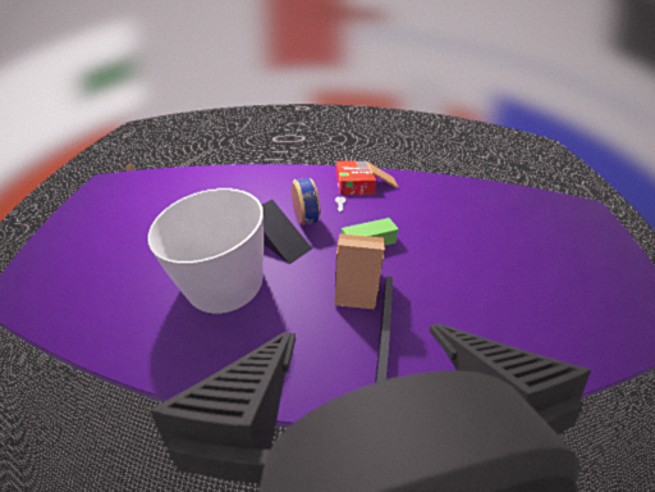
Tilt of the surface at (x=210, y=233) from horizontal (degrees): 81
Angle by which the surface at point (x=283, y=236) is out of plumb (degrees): 61
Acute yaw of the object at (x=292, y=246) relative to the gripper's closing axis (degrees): 44
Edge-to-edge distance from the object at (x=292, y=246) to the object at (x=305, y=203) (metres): 0.018
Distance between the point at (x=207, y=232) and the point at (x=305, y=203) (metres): 0.173
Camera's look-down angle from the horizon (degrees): 41
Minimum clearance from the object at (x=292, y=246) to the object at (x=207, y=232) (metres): 0.029
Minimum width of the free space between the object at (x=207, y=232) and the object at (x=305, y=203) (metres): 0.096
